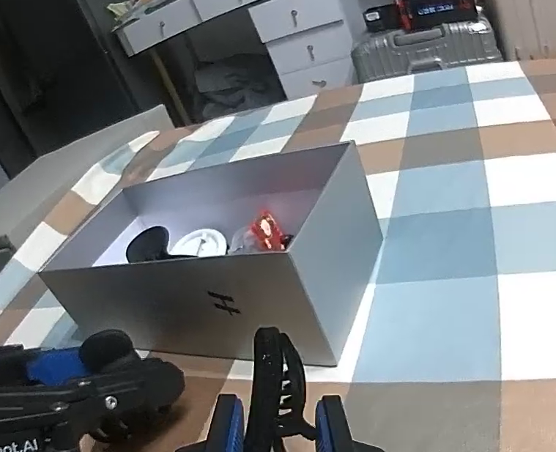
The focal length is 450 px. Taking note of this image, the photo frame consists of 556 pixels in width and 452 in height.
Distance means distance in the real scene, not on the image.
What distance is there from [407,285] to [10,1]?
2.421 m

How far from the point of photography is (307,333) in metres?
0.186

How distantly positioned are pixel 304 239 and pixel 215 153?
1.216ft

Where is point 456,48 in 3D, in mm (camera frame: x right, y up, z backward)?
(543, 565, -1249)

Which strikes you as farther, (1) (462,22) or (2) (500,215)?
(1) (462,22)

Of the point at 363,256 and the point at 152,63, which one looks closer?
the point at 363,256

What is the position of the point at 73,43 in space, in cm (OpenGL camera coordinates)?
(-95.2, 89.4, -186.7)

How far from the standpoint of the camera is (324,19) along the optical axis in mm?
1572

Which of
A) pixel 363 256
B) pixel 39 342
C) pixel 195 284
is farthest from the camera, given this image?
pixel 39 342

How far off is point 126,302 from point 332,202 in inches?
4.73

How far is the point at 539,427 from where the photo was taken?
130 millimetres

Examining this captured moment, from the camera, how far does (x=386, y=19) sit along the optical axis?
1.407 m

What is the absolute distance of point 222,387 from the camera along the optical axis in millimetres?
207

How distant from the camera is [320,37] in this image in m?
1.622

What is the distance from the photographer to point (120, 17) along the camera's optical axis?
6.158ft

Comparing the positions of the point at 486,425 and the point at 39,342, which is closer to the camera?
the point at 486,425

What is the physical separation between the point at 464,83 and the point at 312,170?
0.293 m

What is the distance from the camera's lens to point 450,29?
4.011 ft

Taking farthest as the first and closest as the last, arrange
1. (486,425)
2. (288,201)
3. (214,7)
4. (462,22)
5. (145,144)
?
(214,7) → (462,22) → (145,144) → (288,201) → (486,425)

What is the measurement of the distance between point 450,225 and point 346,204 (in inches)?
3.03

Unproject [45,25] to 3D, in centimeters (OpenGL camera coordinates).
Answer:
(-111.3, 101.7, -183.8)

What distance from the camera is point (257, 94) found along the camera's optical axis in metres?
1.985

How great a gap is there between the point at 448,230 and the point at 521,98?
0.716ft
